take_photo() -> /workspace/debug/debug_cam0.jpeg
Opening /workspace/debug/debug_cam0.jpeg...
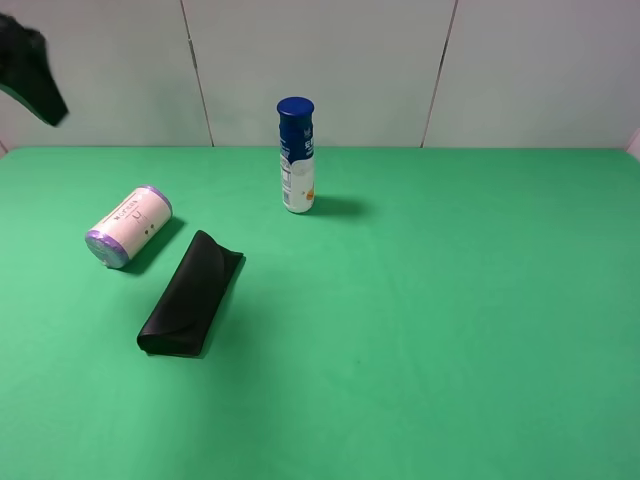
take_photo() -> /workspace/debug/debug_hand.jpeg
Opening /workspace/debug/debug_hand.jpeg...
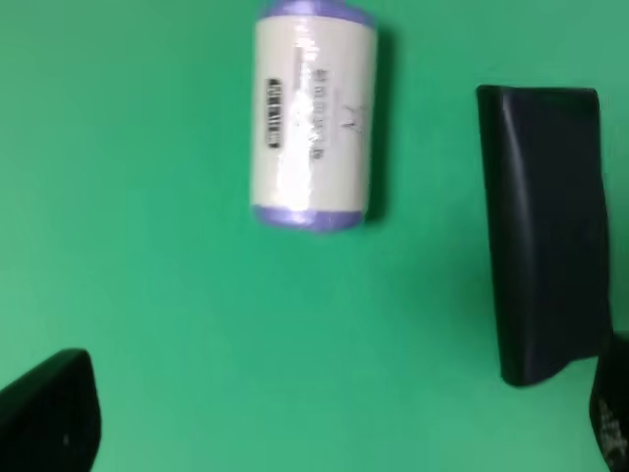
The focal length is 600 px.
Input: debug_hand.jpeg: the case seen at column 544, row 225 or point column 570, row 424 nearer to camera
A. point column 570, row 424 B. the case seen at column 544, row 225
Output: B
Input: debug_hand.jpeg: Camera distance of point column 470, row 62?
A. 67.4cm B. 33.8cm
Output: B
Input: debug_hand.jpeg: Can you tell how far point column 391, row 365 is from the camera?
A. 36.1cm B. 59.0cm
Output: A
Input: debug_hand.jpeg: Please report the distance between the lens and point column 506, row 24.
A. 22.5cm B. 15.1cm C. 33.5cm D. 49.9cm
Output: C
